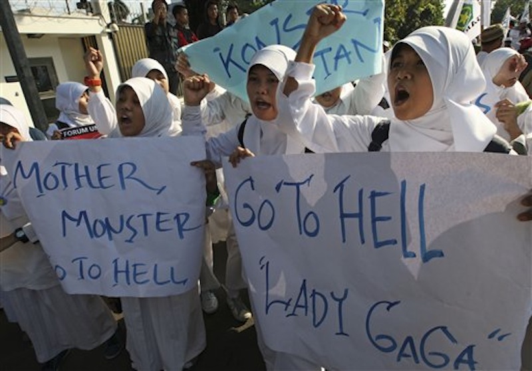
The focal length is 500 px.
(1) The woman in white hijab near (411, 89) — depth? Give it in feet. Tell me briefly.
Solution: Approximately 4.4 feet.
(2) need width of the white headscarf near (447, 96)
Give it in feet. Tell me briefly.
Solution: About 1.1 feet across.
